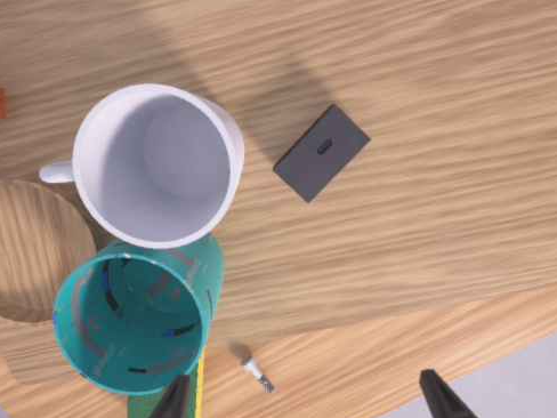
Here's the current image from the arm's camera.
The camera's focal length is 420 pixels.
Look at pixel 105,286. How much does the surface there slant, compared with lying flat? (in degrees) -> 88°
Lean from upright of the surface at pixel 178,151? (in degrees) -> 90°
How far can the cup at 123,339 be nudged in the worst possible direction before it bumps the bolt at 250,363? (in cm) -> 6.1 centimeters
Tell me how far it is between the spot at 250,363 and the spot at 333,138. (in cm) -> 20.8 centimeters
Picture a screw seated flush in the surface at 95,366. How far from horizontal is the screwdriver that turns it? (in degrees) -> 0°
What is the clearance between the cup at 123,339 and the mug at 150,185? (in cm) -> 0.5 centimeters
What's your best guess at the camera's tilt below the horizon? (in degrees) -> 76°
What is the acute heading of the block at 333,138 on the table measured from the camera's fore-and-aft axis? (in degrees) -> 39°
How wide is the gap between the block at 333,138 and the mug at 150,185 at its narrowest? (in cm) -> 2.3 centimeters
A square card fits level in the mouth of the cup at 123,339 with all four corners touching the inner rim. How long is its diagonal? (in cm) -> 9.2 centimeters
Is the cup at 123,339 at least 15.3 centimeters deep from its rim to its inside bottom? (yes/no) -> no
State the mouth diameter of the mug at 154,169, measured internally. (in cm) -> 8.8 centimeters
